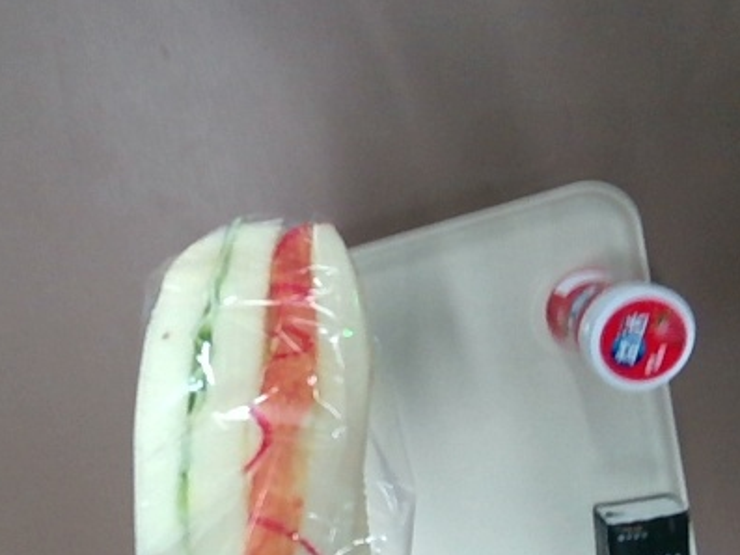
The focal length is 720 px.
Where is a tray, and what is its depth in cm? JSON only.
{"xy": [519, 438], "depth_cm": 47.3}
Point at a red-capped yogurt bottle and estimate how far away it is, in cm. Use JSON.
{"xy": [630, 330], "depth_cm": 37.0}
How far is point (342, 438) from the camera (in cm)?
14.8
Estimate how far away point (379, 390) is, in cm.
46.6
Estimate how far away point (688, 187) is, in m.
0.430
